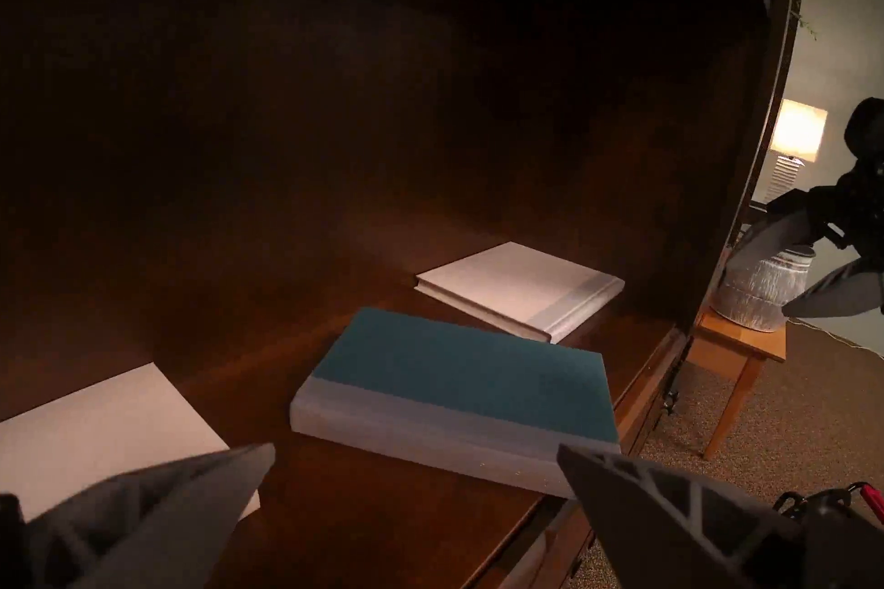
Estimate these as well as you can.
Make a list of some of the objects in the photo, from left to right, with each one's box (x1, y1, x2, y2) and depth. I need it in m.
1. teal hardcover book: [291, 308, 619, 497]; 0.336 m
2. white book: [416, 242, 624, 343]; 0.556 m
3. wooden side table: [686, 308, 786, 460]; 1.259 m
4. table lamp: [751, 98, 827, 205]; 1.961 m

